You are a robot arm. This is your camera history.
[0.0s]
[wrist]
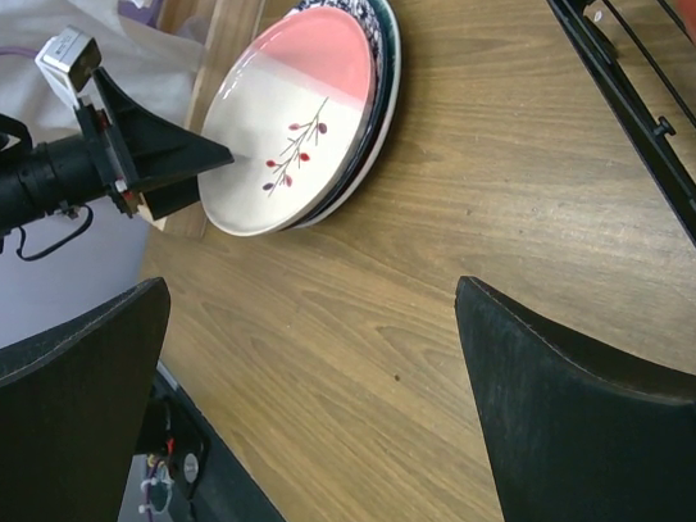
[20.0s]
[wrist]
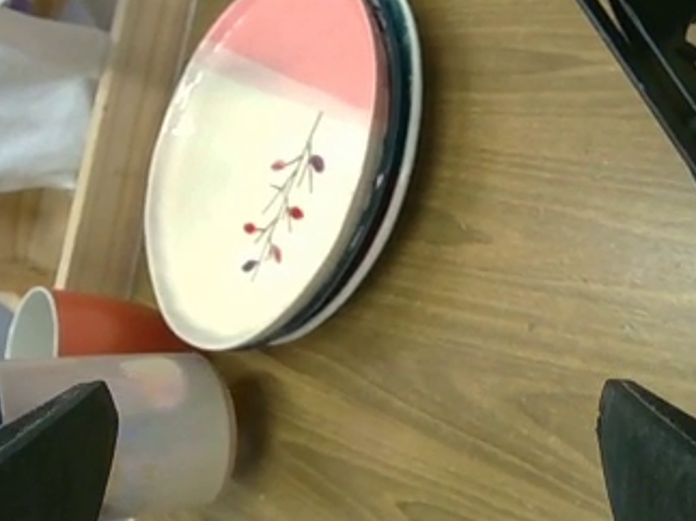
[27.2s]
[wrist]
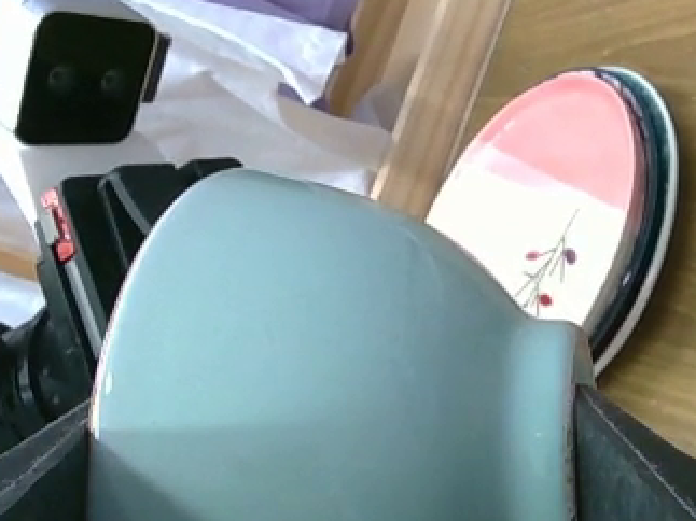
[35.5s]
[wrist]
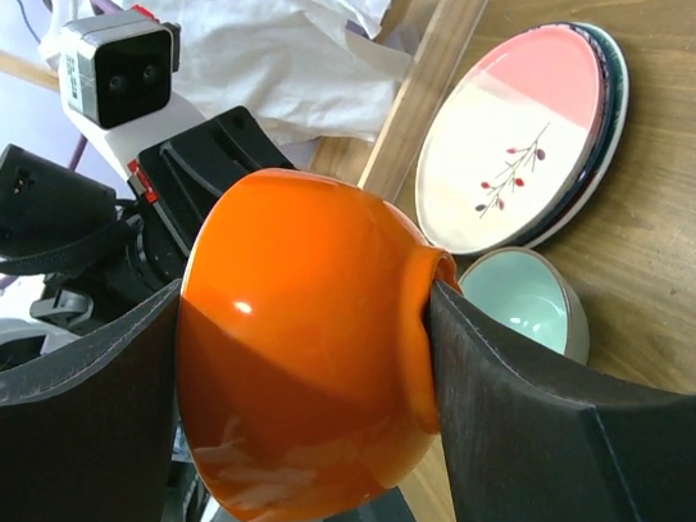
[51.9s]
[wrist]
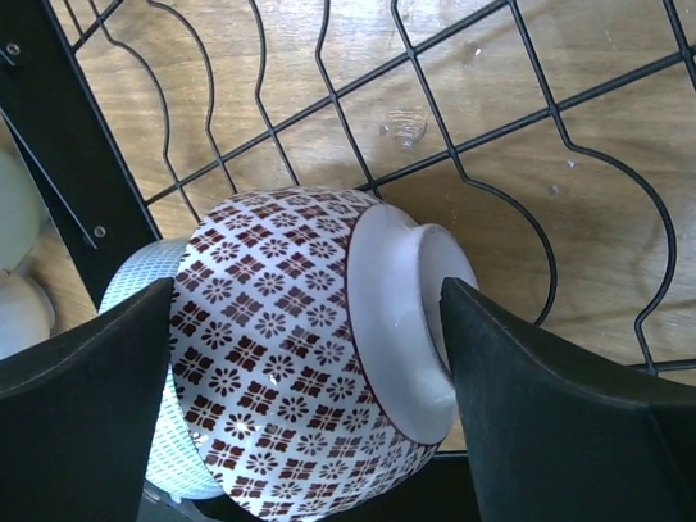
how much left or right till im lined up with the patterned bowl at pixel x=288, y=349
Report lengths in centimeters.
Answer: 0.5 cm left.
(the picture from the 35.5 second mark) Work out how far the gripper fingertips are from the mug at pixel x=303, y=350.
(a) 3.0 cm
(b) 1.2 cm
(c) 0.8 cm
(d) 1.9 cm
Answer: a
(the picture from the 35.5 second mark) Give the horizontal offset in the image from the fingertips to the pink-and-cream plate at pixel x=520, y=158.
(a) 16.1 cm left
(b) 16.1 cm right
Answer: b
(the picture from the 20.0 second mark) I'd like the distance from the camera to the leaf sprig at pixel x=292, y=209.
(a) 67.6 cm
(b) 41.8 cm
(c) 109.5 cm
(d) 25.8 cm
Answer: b
